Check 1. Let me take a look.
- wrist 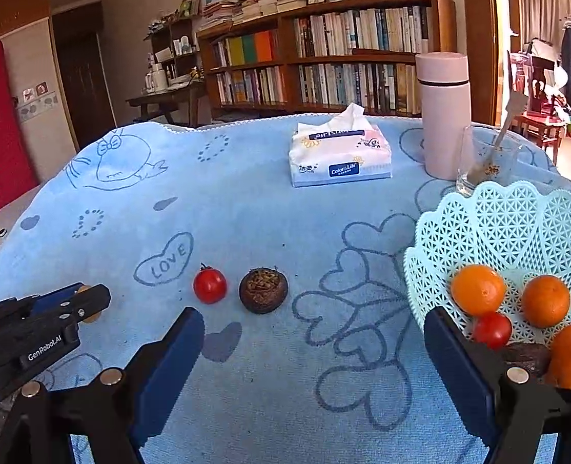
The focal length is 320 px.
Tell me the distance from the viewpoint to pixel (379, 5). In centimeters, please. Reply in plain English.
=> The range from the camera to pixel (379, 5) is 102.2 centimeters.
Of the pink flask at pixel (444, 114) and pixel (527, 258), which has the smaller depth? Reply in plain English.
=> Between the pink flask at pixel (444, 114) and pixel (527, 258), the one more in the foreground is pixel (527, 258).
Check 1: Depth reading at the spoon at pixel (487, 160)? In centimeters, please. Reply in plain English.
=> As far as I can tell, the spoon at pixel (487, 160) is 28.3 centimeters from the camera.
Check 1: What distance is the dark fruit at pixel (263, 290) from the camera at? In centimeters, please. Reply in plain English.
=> The dark fruit at pixel (263, 290) has a depth from the camera of 23.8 centimeters.
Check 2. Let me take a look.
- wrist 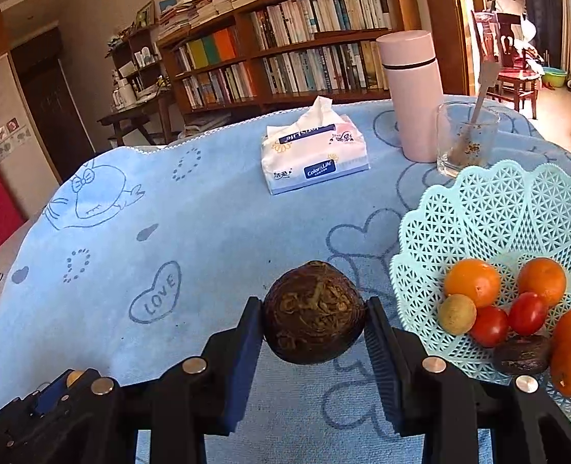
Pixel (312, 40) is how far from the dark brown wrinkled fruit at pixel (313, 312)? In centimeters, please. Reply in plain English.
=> Taking depth into account, the dark brown wrinkled fruit at pixel (313, 312) and pixel (312, 40) are 142.0 centimeters apart.
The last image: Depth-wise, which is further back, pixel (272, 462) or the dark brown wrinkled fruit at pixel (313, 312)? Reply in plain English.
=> Of the pair pixel (272, 462) and the dark brown wrinkled fruit at pixel (313, 312), the one farther out is pixel (272, 462).
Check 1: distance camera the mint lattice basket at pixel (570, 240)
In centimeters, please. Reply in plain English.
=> The distance from the camera to the mint lattice basket at pixel (570, 240) is 19.3 centimeters.
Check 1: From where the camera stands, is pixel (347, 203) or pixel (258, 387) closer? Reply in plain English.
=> Out of pixel (347, 203) and pixel (258, 387), closest to the camera is pixel (258, 387).
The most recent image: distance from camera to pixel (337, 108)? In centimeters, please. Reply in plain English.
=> The estimated depth of pixel (337, 108) from the camera is 48.6 centimeters.
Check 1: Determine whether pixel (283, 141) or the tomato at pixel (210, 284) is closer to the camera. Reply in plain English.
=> Between pixel (283, 141) and the tomato at pixel (210, 284), the lens is nearest to the tomato at pixel (210, 284).
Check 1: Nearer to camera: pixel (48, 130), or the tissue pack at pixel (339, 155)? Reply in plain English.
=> Looking at pixel (48, 130) and the tissue pack at pixel (339, 155), what sits nearer the lens is the tissue pack at pixel (339, 155).
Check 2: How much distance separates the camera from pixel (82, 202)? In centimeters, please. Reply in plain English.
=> The estimated depth of pixel (82, 202) from the camera is 45.8 centimeters.
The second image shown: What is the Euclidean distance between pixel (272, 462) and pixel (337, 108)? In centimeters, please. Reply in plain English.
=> From pixel (272, 462) to pixel (337, 108) it is 48.6 centimeters.
